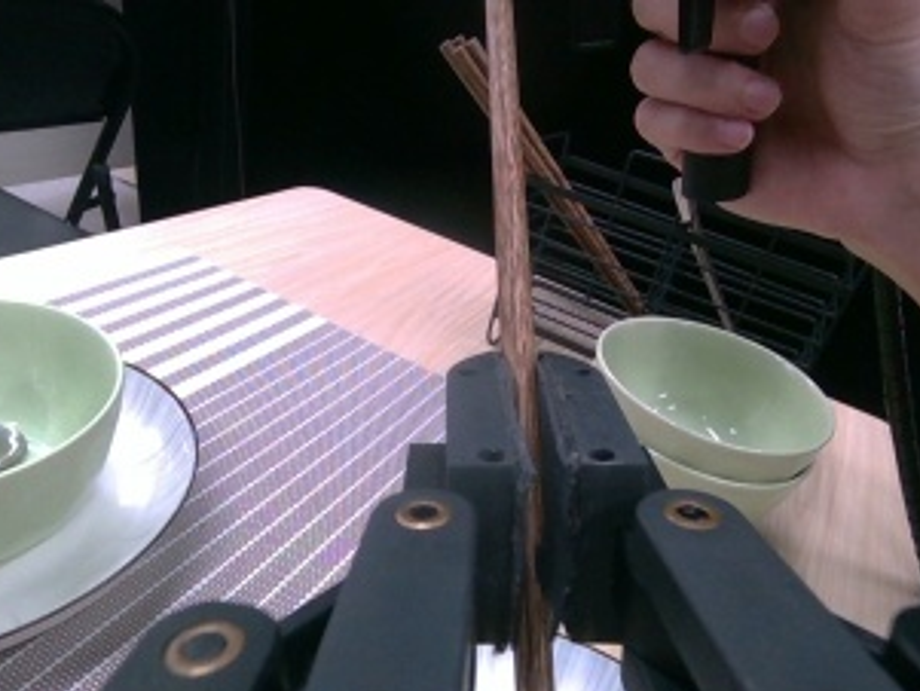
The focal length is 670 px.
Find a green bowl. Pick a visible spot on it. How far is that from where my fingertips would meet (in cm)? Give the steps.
Where the fingertips would meet: pixel (512, 410), depth ≈ 11.4 cm
Green bowl: pixel (722, 405), depth ≈ 38.8 cm
Ahead = object depth - fingertip depth = 38.8 - 11.4 = 27.4 cm
Right of the fingertips ≈ 14.7 cm
Down from the fingertips ≈ 1.5 cm
Total distance = sqrt(ahead^2 + right^2 + down^2) = sqrt(27.4^2 + 14.7^2 + 1.5^2) = 31.1 cm
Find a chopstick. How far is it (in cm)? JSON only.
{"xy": [463, 50], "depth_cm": 37.4}
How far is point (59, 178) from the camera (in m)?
1.588
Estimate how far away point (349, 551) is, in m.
0.305
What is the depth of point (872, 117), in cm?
21.6
